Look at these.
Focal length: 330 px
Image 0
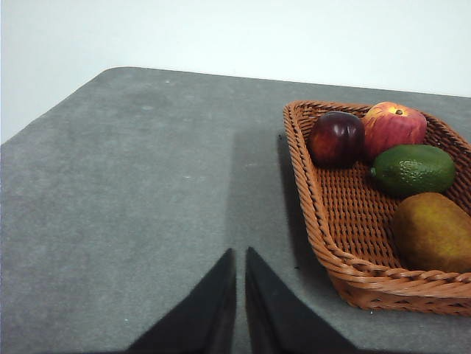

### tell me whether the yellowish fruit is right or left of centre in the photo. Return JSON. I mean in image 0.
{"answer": "right"}

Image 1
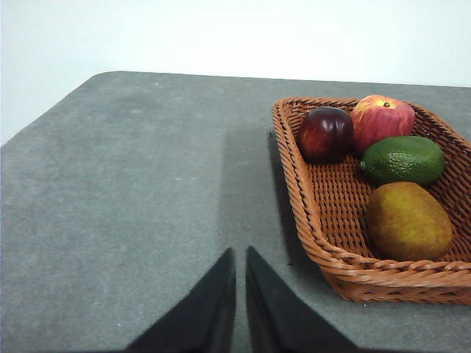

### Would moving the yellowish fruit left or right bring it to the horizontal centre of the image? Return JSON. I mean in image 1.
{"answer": "left"}

